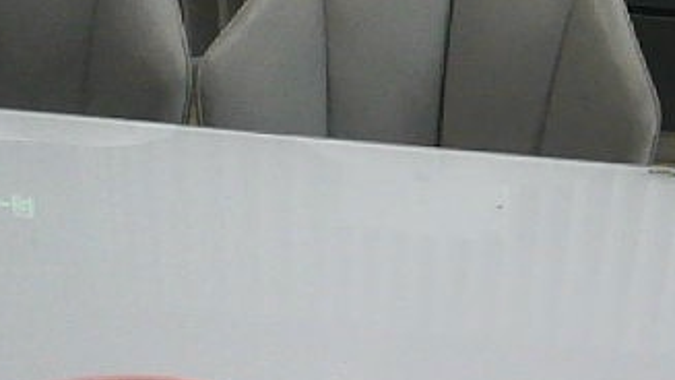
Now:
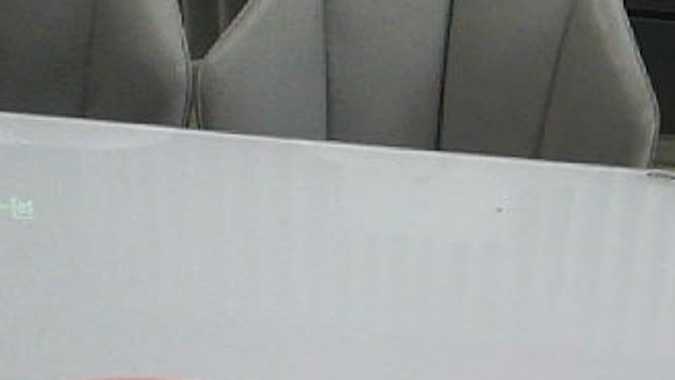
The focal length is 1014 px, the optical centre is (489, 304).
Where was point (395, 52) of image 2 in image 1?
[395, 49]
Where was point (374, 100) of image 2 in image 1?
[374, 97]
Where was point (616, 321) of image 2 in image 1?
[616, 318]
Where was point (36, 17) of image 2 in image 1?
[35, 14]
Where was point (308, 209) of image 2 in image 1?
[308, 206]
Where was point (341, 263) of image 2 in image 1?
[341, 260]
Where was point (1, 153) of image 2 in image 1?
[0, 151]
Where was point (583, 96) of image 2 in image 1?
[583, 92]
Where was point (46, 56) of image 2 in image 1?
[46, 53]
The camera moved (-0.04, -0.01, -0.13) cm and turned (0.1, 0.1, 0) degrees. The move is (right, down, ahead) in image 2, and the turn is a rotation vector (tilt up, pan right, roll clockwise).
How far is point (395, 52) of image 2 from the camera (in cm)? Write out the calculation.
Same point in image 1: (395, 49)
Lens distortion: small
Corrected for the turn = (395, 49) rotated by (-0.1, -0.1, 0) degrees = (393, 51)
Parallax in x = 393 - 395 = -2 px, too small to triangulate
Depth: about 112.6 cm
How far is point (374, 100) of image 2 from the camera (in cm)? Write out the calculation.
Same point in image 1: (374, 97)
Lens distortion: small
Corrected for the turn = (374, 97) rotated by (-0.1, -0.1, 0) degrees = (372, 99)
Parallax in x = 372 - 374 = -2 px, too small to triangulate
Depth: about 112.8 cm
